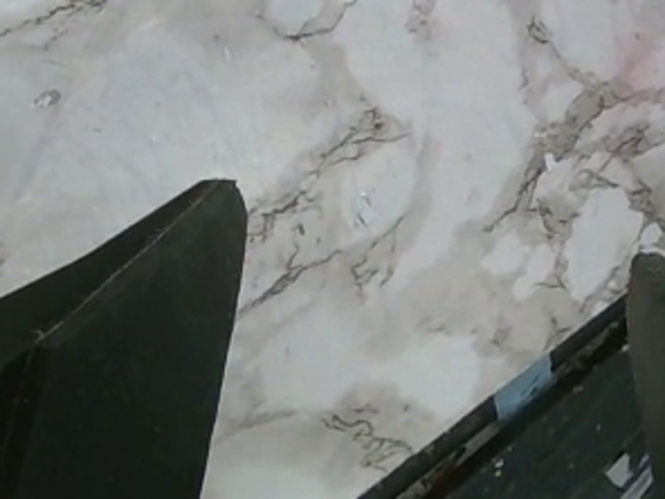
> Work out how far the spot at (295,329) is from the camera's viewpoint. Give it in centimetres.
It's 27.5 cm away.
> Work out how far the spot at (459,115) is from the camera's viewpoint. Give it in centimetres.
It's 30.8 cm away.
> Work out how far the spot at (416,423) is from the camera's viewpoint. Give it in centimetres.
It's 31.0 cm away.
> Work out how far the spot at (178,275) is from the camera's viewpoint. Give it in centimetres.
It's 12.4 cm away.
